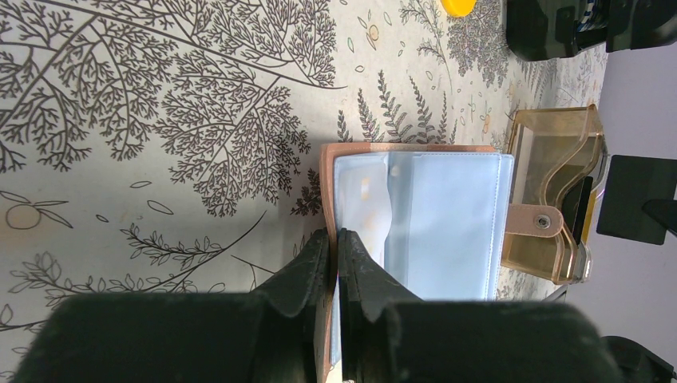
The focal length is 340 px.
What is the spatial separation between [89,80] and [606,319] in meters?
0.908

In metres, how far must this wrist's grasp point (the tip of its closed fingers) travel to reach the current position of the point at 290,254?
0.023

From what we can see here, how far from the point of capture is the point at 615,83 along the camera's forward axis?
0.698 meters

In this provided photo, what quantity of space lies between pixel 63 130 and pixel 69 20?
0.029 meters

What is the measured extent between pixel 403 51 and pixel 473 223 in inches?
4.19

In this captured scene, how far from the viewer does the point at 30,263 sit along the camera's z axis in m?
0.090

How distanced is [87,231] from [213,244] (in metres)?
0.040

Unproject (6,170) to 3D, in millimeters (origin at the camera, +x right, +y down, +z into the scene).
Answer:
(-82, -6, 84)

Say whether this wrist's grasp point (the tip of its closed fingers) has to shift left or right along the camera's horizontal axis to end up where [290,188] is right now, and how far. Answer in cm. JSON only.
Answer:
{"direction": "left", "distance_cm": 2.0}

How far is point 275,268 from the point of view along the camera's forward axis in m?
0.150

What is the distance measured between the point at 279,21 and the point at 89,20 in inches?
2.53

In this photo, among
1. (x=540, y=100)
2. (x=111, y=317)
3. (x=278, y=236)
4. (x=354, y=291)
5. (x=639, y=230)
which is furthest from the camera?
(x=540, y=100)

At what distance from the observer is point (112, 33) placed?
95mm

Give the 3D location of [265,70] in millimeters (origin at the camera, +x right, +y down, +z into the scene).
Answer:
(-29, -48, 132)

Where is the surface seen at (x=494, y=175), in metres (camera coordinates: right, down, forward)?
(0.087, -0.011, 0.194)

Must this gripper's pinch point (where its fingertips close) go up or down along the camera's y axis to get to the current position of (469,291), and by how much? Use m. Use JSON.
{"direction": "down", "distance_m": 0.040}

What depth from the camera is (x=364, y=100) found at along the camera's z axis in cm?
17.5

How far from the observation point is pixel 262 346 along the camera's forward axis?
3.8 centimetres

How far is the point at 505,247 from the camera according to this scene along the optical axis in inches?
15.08

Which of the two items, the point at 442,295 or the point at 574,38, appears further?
the point at 574,38

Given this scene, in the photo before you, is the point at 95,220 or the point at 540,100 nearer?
the point at 95,220

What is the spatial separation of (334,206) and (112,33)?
0.093 metres

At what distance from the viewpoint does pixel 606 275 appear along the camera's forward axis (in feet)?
2.286

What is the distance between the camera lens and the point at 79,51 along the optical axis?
0.297 feet

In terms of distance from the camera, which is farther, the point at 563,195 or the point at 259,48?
the point at 563,195

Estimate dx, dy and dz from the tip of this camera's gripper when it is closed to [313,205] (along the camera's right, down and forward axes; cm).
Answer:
(-1.0, -1.4, 1.2)

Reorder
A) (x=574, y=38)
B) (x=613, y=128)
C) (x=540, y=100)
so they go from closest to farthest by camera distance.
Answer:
(x=574, y=38) < (x=540, y=100) < (x=613, y=128)
